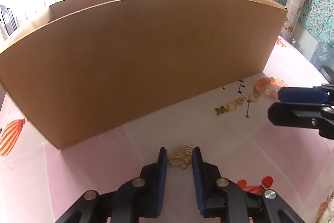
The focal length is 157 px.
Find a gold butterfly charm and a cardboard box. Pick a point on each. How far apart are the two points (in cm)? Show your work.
Gold butterfly charm: pixel (181, 160), depth ~ 13.1 cm
Cardboard box: pixel (136, 63), depth ~ 10.4 cm
Gap across the image ~ 8.2 cm
Depth gap = 13.1 - 10.4 = 2.7 cm
Distance = sqrt(gap across the image**2 + depth gap**2) = sqrt(8.2**2 + 2.7**2) = 8.6 cm
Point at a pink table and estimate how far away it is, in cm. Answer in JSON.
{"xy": [79, 186], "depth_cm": 10.9}
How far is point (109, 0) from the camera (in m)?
0.20
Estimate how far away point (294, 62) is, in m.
0.27
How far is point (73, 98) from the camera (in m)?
0.10
